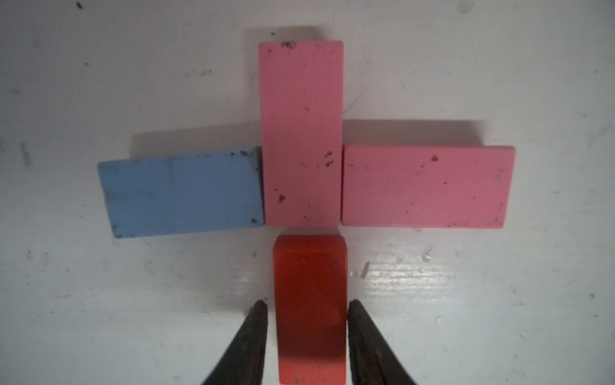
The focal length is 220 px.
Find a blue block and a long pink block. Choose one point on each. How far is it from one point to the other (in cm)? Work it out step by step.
Blue block: pixel (180, 194), depth ~ 8.1 cm
Long pink block: pixel (302, 68), depth ~ 7.1 cm
Offset across the image ~ 6.0 cm
Depth offset = 8.1 - 7.1 = 1.0 cm
Distance = sqrt(offset across the image**2 + depth offset**2) = sqrt(6.0**2 + 1.0**2) = 6.1 cm
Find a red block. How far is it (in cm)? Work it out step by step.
Pixel: (310, 258)
Opposite edges: (275, 309), (346, 309)
Span in the image = 346 - 275 = 71 px
Actual span ~ 2.9 cm
Depth = focal length * actual span / span in the image = 220 * 2.9 / 71 = 9.0 cm
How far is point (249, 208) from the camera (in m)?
0.08
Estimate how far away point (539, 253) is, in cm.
9.5
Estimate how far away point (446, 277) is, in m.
0.10
